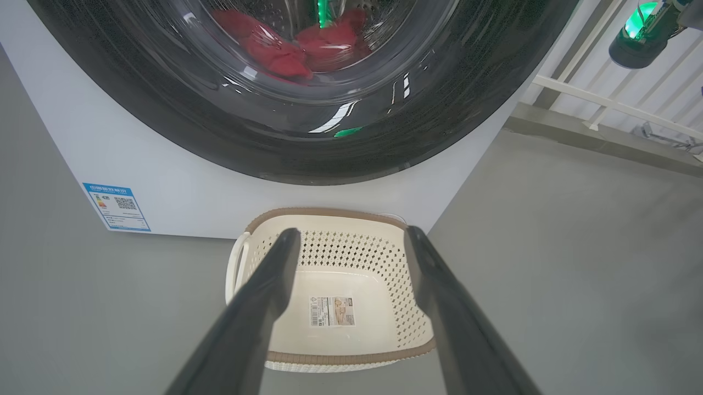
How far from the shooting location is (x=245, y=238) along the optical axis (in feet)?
1.24

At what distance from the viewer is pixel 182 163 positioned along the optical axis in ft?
1.24

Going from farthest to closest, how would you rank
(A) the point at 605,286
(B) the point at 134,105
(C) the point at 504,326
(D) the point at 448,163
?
(A) the point at 605,286, (C) the point at 504,326, (D) the point at 448,163, (B) the point at 134,105

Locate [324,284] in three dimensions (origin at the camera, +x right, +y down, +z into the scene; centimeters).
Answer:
(-5.2, 14.4, 52.4)

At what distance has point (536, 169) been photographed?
3.663ft

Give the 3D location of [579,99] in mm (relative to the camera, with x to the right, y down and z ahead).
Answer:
(1303, -645, 1474)

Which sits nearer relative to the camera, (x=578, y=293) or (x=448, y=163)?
(x=448, y=163)

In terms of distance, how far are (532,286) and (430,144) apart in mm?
544

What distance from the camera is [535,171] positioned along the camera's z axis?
1099 millimetres

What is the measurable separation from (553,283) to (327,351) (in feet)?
1.99

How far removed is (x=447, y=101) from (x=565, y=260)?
0.72 meters

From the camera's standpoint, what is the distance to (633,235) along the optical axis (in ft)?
3.06

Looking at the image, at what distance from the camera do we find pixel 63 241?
458 millimetres

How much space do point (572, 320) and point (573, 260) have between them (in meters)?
0.22

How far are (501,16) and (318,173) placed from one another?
258 millimetres

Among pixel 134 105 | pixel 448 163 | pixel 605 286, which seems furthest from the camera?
pixel 605 286

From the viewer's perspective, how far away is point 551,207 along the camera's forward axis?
0.93m

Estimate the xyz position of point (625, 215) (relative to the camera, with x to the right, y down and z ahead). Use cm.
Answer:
(110.0, 1.6, 102.6)

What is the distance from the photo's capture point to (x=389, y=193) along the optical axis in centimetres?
46.3

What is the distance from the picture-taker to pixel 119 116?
0.32 m

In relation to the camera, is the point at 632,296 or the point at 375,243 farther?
the point at 632,296

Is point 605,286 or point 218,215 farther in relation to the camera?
point 605,286

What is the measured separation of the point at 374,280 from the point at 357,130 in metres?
0.33
